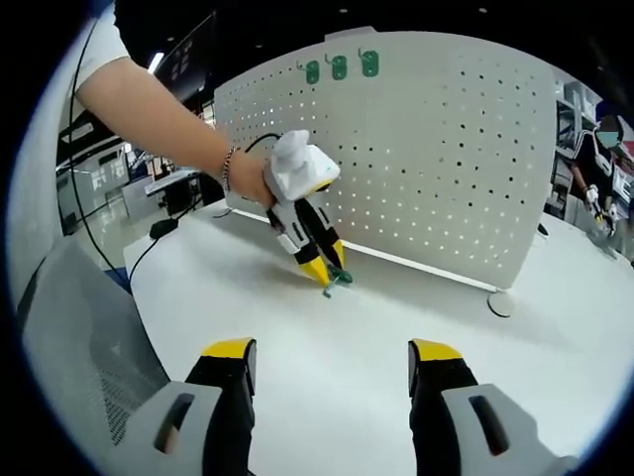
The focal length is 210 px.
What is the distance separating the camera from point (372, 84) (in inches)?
9.08

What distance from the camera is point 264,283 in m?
0.307

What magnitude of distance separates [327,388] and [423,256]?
9.60 inches

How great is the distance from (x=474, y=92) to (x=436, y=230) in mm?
210

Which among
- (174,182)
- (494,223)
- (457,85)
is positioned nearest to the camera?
(457,85)

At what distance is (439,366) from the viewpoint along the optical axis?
2.85 inches

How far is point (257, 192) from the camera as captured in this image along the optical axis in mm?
252

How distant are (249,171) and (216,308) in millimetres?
193

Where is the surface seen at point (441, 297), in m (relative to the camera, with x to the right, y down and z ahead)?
(0.163, 0.078, 0.266)

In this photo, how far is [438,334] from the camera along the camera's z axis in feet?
0.700

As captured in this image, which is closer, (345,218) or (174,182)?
(345,218)

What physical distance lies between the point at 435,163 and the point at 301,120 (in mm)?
233

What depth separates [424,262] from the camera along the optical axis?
317 millimetres

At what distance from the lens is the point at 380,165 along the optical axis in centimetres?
28.8

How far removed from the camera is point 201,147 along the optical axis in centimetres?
21.0

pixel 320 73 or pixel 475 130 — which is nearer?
pixel 475 130

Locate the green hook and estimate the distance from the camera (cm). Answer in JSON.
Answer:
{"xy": [340, 280], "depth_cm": 30.9}

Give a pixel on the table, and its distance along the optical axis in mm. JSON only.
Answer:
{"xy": [347, 387], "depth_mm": 169}

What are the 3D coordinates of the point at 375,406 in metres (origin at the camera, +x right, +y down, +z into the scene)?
(0.044, 0.150, 0.148)

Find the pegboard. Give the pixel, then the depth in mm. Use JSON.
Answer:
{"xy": [446, 149], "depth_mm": 224}
